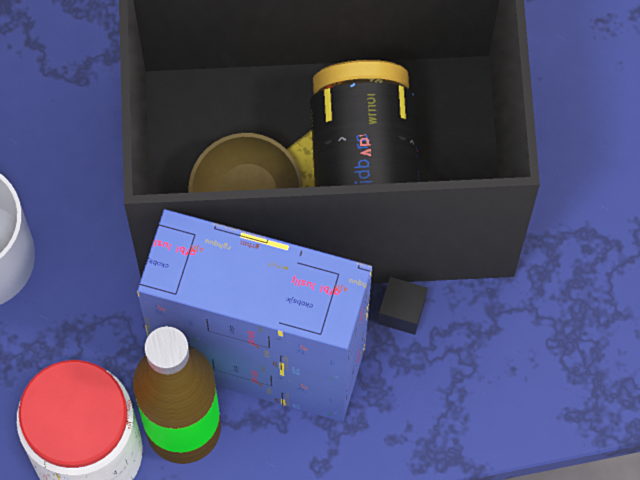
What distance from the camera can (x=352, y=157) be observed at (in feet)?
5.861

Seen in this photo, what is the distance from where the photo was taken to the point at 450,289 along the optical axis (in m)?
1.873

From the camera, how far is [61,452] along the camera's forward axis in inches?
66.75

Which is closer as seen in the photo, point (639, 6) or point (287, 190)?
point (287, 190)

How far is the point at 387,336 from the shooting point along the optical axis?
6.104ft

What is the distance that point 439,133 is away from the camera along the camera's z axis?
6.277 ft

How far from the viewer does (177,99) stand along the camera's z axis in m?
1.922

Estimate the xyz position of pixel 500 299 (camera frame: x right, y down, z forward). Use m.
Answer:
(0.146, 0.048, 1.871)

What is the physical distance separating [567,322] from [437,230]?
17.3 cm

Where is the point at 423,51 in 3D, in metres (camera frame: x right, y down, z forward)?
(0.086, -0.156, 1.919)

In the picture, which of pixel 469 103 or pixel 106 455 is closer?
pixel 106 455

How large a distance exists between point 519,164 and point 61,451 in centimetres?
40.3

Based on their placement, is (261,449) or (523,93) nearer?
(523,93)

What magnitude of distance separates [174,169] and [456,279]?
0.816 ft

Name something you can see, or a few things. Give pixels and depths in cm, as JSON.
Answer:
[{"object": "box", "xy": [260, 311], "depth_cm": 164.5}]

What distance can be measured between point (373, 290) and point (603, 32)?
0.300 meters

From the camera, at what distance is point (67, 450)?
66.77 inches

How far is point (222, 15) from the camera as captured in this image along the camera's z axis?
1830 mm
